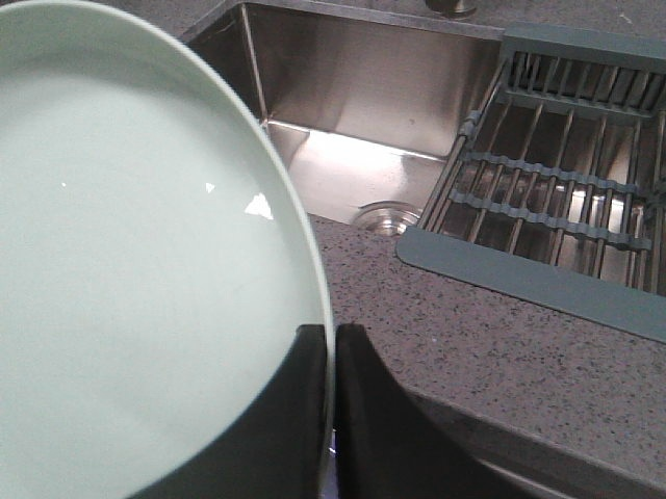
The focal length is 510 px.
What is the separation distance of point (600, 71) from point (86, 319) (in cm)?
59.0

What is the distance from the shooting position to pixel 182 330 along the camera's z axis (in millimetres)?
159

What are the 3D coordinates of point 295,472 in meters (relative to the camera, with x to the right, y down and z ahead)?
(-0.004, 0.029, 0.063)

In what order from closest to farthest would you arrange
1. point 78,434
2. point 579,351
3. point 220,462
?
1. point 220,462
2. point 78,434
3. point 579,351

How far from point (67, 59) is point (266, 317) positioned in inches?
4.07

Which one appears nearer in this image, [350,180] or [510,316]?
[510,316]

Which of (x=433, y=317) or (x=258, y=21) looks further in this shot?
(x=258, y=21)

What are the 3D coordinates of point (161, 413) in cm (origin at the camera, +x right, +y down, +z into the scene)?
(-5.1, 5.5, 15.7)

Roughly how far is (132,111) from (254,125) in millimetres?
49

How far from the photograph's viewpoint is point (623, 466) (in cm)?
27.3

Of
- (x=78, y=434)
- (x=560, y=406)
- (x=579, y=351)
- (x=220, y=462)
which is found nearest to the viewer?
(x=220, y=462)

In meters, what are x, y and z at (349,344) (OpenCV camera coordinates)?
(0.004, 0.023, 0.104)

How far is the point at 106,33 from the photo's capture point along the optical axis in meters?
0.15

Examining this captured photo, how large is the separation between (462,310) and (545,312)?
0.174 feet

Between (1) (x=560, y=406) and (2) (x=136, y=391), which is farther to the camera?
(1) (x=560, y=406)

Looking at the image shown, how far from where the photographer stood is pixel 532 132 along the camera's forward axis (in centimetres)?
57.9

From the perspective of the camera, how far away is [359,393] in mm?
86

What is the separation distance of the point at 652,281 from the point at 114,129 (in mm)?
403

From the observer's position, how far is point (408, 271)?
37.0 centimetres

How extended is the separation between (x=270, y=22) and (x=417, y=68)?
22.0cm

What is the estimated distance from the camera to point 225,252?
0.523 feet

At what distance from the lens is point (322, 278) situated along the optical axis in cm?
13.7

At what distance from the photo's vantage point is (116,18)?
0.475 feet
